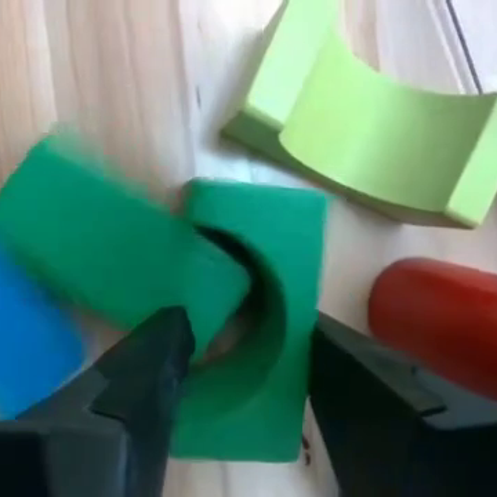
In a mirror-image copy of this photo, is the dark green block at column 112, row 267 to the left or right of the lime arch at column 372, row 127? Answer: Right
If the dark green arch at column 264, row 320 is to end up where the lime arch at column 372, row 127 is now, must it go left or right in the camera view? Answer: Right
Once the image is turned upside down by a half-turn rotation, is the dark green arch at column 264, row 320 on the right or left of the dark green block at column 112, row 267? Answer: Left
